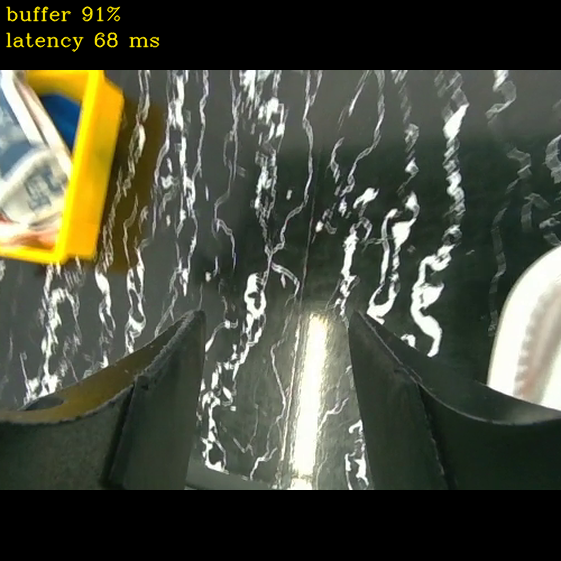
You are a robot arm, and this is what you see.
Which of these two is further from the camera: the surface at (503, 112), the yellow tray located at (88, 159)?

The yellow tray located at (88, 159), by depth.

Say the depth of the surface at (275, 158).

Its depth is about 462 mm.

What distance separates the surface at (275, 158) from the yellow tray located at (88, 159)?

About 232 mm.

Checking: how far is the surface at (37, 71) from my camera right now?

It's 541 mm away.

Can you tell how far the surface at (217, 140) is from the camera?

The surface at (217, 140) sits about 496 mm away.

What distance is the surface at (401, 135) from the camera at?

It's 407 mm away.

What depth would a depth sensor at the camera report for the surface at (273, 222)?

I'd say 456 mm.

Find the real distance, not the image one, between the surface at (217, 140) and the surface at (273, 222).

approx 125 mm

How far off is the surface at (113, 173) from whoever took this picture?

I'd say 561 mm.

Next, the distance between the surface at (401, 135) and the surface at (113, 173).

Roughly 363 mm in a straight line.

